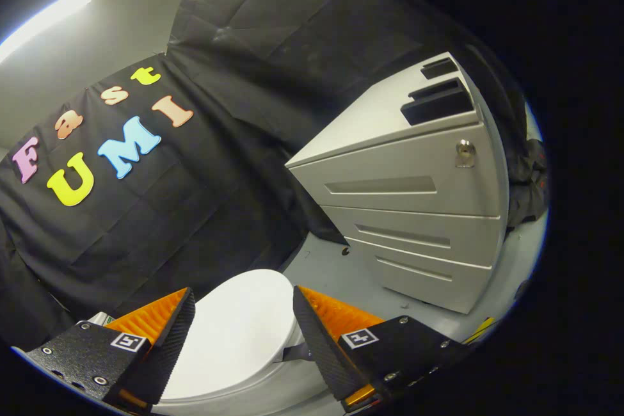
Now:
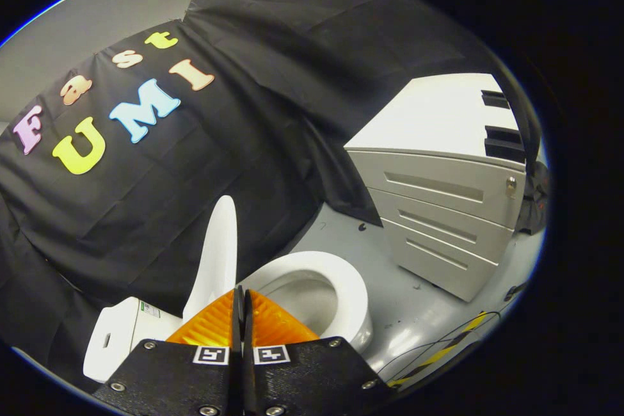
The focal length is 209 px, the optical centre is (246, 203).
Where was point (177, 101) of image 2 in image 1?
[158, 138]
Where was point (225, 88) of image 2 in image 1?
[203, 123]
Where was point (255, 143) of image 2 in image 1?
[234, 175]
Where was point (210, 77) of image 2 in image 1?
[189, 113]
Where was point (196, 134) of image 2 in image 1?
[176, 169]
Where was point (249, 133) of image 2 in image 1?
[227, 166]
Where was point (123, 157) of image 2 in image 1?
[110, 192]
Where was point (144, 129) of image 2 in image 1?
[128, 166]
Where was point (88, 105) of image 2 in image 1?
[79, 140]
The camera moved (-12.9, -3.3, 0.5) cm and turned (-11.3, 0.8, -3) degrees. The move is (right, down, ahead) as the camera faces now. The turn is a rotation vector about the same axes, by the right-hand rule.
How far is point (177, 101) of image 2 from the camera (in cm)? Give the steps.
Same point in image 1: (158, 138)
Lens distortion: too large to triangulate
Depth by eye ≈ 105.5 cm
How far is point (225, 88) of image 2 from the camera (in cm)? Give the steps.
Same point in image 1: (203, 123)
Lens distortion: too large to triangulate
Depth by eye ≈ 112.1 cm
